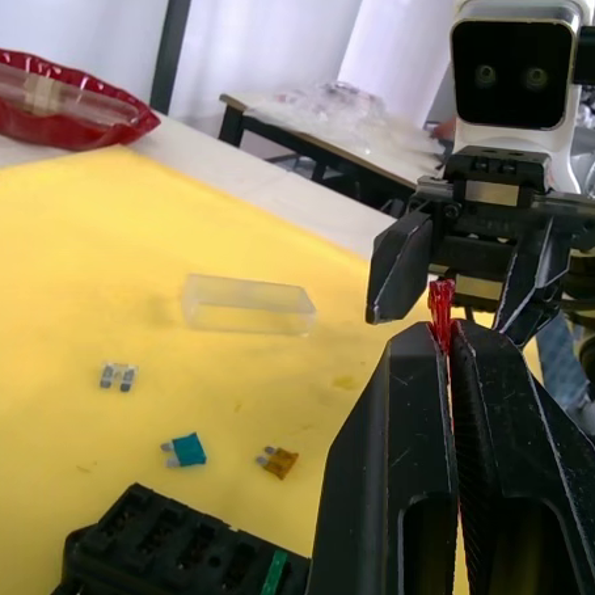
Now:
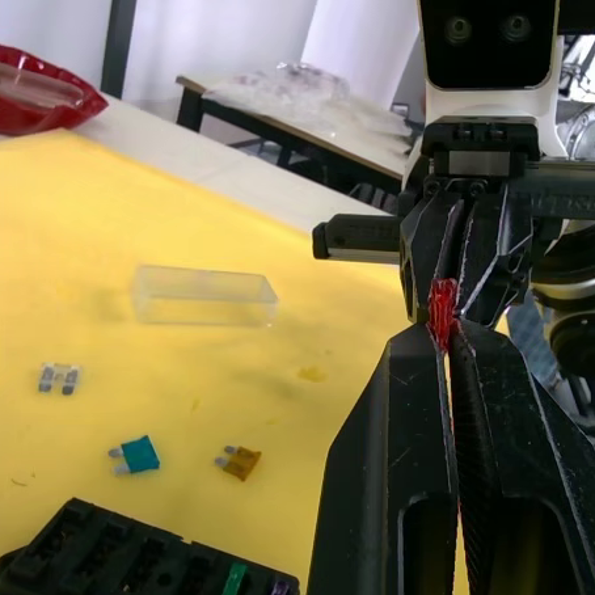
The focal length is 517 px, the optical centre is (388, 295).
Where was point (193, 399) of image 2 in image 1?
[236, 401]
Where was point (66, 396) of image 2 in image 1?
[123, 393]
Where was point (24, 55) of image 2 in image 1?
[86, 76]
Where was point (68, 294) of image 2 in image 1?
[124, 299]
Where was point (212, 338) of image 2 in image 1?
[254, 345]
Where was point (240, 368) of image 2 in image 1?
[279, 375]
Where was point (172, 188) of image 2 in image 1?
[217, 202]
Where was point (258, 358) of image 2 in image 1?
[296, 365]
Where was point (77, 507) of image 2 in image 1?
[139, 492]
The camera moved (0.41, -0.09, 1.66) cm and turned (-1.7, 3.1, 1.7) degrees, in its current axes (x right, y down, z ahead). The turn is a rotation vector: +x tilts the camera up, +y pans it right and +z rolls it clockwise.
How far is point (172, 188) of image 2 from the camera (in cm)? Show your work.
Same point in image 1: (217, 202)
Lens distortion: small
Corrected for the turn = (217, 202) rotated by (1.7, -3.1, -1.7) degrees = (181, 190)
Disparity in x = 181 - 172 = 9 px, too small to triangulate
Depth ≈ 54.9 cm
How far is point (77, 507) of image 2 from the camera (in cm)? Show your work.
Same point in image 1: (139, 492)
Lens distortion: small
Corrected for the turn = (139, 492) rotated by (1.7, -3.1, -1.7) degrees = (113, 488)
Disparity in x = 113 - 77 = 36 px
Pixels from centre = 113 - 388 = -275 px
Depth = (focal length · move right - pixels from centre · move ahead) / disparity = (517 · 0.41 - (-275) · 1.66) / 36 = (211.97 - (-456.5)) / 36 = 668.47 / 36 = 18.6 cm
